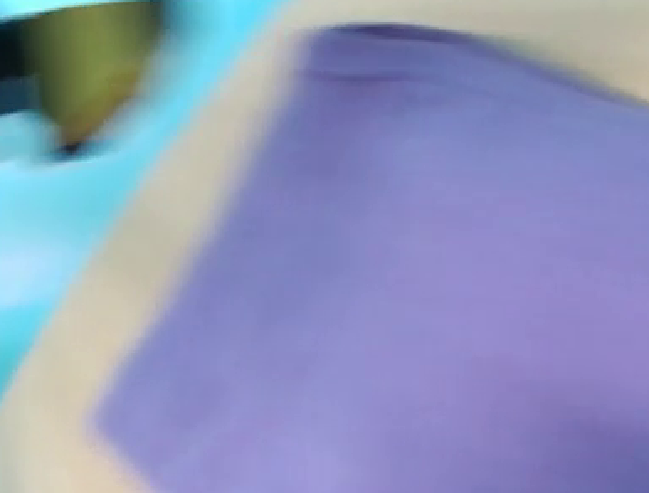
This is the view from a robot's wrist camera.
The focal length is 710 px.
How far does the camera sit from the point at (518,310)?

0.247 m

How far off is the point at (443,349) from whoever took this picture?

0.262 m

the point at (185,352) further from lens than the point at (612,108)
True or false?

True

The point at (443,355) is how far from the camera?

0.260 m

is the camera less than 0.4 m away from the point at (387,448)
True or false?

True

Camera-to-point at (335,219) range?

0.365 m

